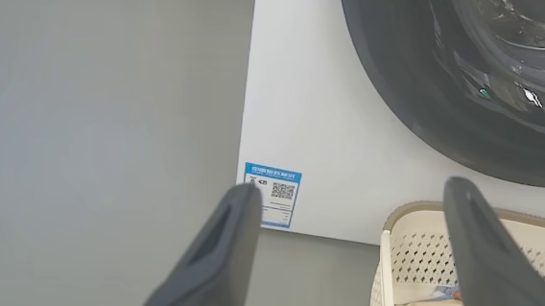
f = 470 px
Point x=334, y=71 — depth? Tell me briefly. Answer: Close to 443 mm.
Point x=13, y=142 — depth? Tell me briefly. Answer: Close to 695 mm.
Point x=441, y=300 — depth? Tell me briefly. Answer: Close to 530 mm.
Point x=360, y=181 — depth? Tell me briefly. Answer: Close to 544 mm.
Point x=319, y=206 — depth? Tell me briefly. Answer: Close to 583 mm.
